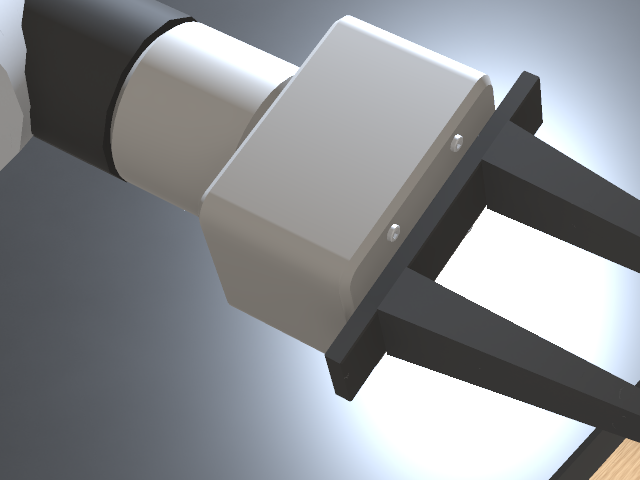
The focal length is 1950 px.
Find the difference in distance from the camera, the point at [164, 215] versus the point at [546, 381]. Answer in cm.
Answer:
I'd say 35.0 cm.
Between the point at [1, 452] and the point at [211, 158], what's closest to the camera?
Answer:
The point at [211, 158] is closer.
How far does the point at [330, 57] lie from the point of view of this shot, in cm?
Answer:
That's 56.6 cm.
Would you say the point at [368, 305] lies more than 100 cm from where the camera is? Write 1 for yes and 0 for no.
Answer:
0
